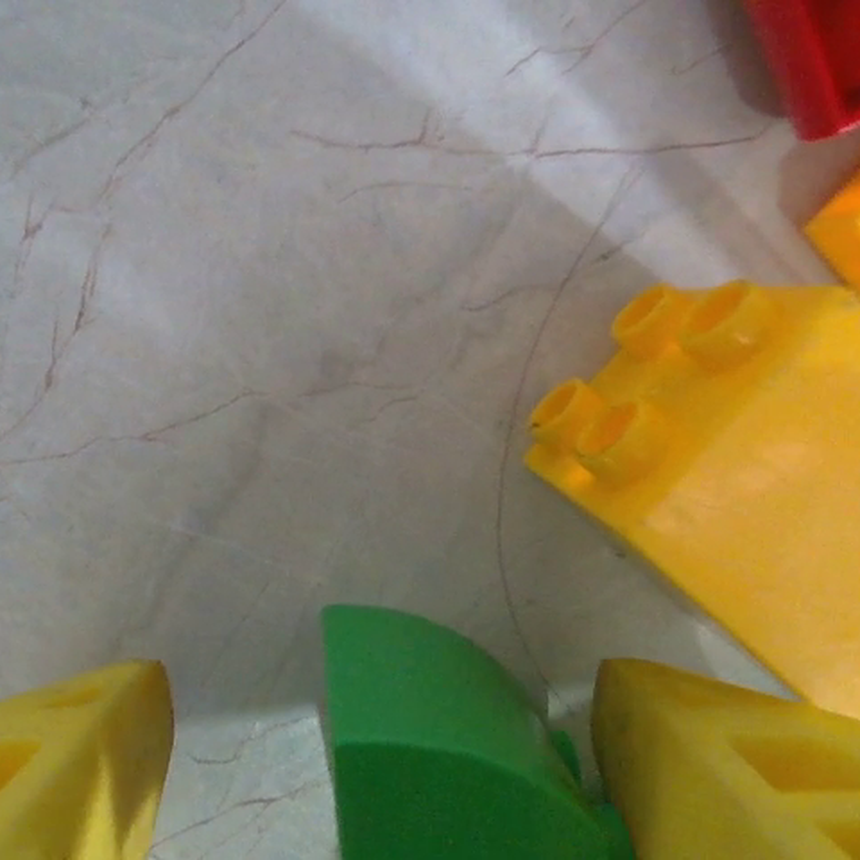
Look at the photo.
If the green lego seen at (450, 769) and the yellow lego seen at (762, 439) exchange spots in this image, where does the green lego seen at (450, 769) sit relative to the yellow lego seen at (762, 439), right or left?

Right.

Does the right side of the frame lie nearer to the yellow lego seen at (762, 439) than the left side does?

Yes.

